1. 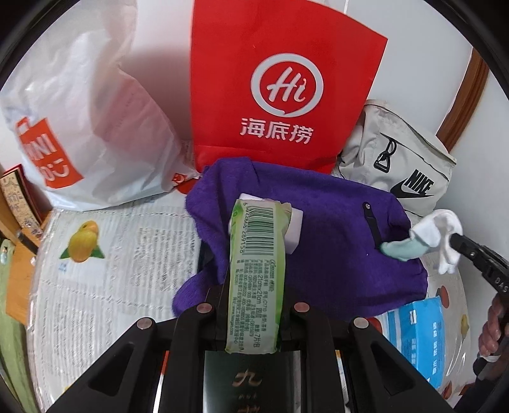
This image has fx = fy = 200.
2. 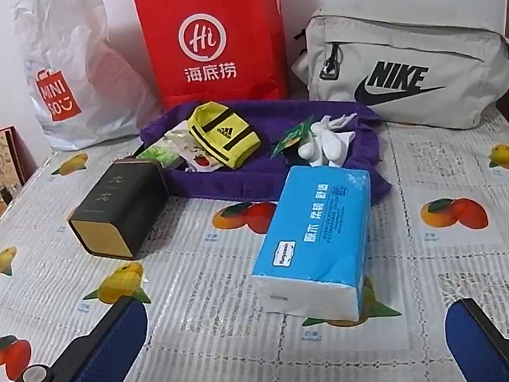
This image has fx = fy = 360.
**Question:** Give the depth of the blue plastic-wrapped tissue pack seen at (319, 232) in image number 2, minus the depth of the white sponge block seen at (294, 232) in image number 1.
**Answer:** 90 millimetres

